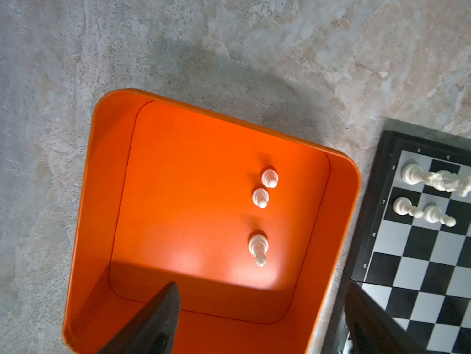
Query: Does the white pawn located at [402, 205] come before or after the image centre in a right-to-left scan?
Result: before
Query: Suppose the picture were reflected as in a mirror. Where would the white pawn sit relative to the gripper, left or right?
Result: left
